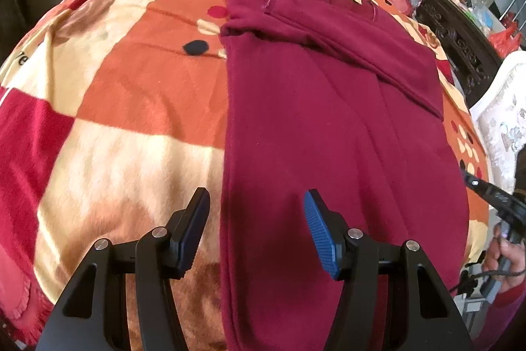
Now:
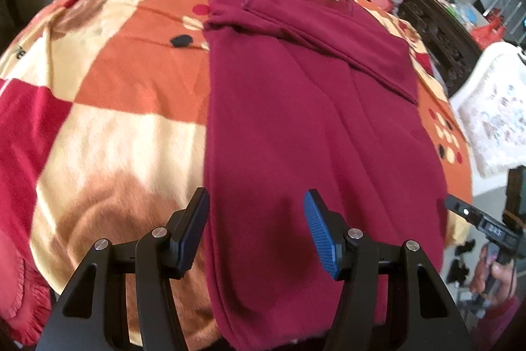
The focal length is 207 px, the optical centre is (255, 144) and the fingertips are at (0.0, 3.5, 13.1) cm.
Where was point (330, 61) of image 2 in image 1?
[357, 71]
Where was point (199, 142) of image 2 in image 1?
[215, 168]
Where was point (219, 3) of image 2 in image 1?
[237, 5]
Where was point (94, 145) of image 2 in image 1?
[98, 168]
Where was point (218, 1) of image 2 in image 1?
[236, 3]
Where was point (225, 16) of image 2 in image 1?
[245, 21]
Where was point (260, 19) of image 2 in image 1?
[283, 24]
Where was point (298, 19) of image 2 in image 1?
[324, 24]
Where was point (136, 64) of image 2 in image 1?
[144, 74]
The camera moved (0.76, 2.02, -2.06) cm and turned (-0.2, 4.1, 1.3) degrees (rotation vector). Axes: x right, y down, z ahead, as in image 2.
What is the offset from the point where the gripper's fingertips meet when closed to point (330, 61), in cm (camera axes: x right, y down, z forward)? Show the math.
Match in image 1: (357, 71)
Lens distortion: too large to triangulate
Depth by eye ≈ 25.5 cm
Right of the camera ≈ 10.3 cm
Down from the camera ≈ -11.4 cm
Offset = (right, down, depth) − fingertips = (10.3, -11.4, 25.5) − (0.0, 3.5, 13.1) = (10.3, -14.9, 12.4) cm
Is that point where the fingertips would close? no
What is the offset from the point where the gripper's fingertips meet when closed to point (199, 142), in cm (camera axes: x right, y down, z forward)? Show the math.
Match in image 1: (215, 168)
Lens distortion: small
With the camera's turn undone = (215, 168) rotated by (0.2, -4.1, -1.3) degrees = (200, 169)
Disparity in y = 169 − 142 = 27 px
Pixels from centre = 169 − 144 = 25 px
Depth = (focal length × move down − pixels from centre × move ahead) / disparity = (207 × 2.02 − 25 × (-2.06)) / 27 = (418.14 − (-51.5)) / 27 = 469.64 / 27 = 17.4 cm
Right of the camera ≈ -4.9 cm
Down from the camera ≈ -0.2 cm
Offset = (right, down, depth) − fingertips = (-4.9, -0.2, 17.4) − (0.0, 3.5, 13.1) = (-4.9, -3.7, 4.3) cm
Is that point where the fingertips would close? no
